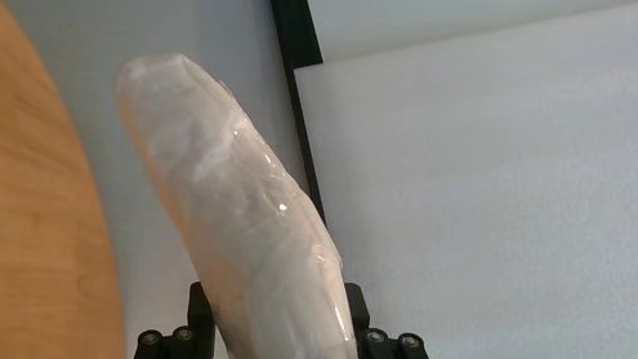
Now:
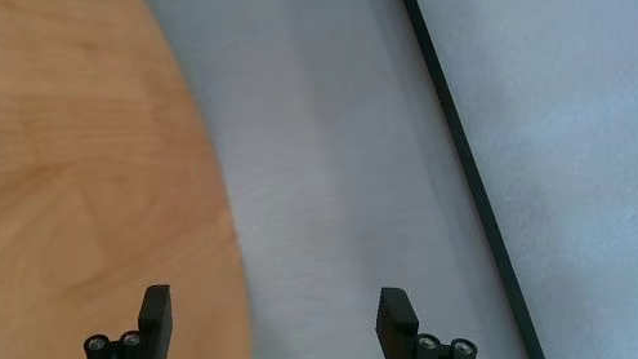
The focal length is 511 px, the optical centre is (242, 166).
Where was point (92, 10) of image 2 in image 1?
[46, 183]
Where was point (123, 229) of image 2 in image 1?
out of view
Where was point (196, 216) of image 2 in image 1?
out of view
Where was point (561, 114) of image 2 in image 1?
[430, 347]
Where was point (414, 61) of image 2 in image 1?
hidden
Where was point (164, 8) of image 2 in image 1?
[105, 176]
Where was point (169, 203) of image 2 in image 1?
out of view
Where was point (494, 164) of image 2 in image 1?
out of view
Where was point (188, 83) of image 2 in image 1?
[112, 250]
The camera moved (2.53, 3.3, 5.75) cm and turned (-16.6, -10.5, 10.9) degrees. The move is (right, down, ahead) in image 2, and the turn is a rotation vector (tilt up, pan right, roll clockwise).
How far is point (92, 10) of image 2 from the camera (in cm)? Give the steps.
Match in image 1: (46, 183)
Lens distortion: small
With the camera's turn undone = (46, 183) rotated by (16.6, 10.5, -10.9) degrees = (137, 63)
Shift in y = 63 − 10 = 53 px
Pixels from centre = 63 − 166 = -103 px
Depth = (focal length × move down − pixels from centre × move ahead) ÷ shift = (511 × 3.3 − (-103) × 5.75) ÷ 53 = (1686.3 − (-592.25)) ÷ 53 = 2278.55 ÷ 53 = 43.0 cm
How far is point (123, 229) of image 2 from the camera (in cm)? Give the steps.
Match in image 1: out of view, so can't triangulate
Estimated depth ≈ 37.0 cm
